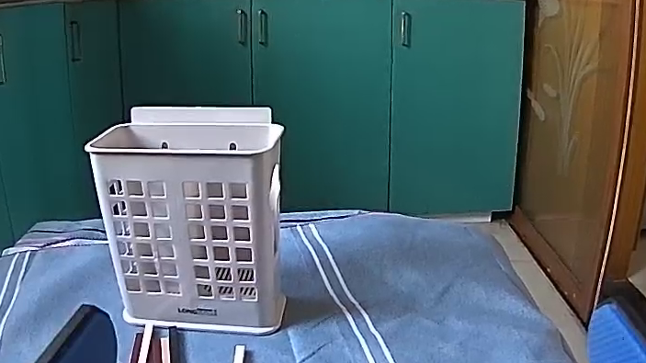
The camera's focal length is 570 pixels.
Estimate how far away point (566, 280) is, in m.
1.391
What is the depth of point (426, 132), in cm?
174.2
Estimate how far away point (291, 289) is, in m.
0.494
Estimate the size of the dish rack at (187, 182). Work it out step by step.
Actual size ≈ 18.0 cm
Opposite edges: (184, 107), (185, 327)
Size in the image = √((185 − 184)² + (327 − 107)²) = 220 px
